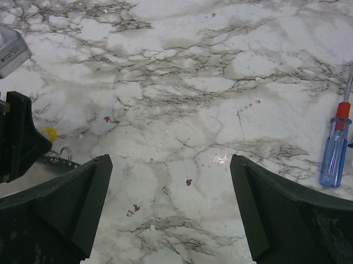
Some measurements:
How far away from the fingertips is the blue-handled screwdriver at (x=335, y=156) in millimetres? 249 mm.
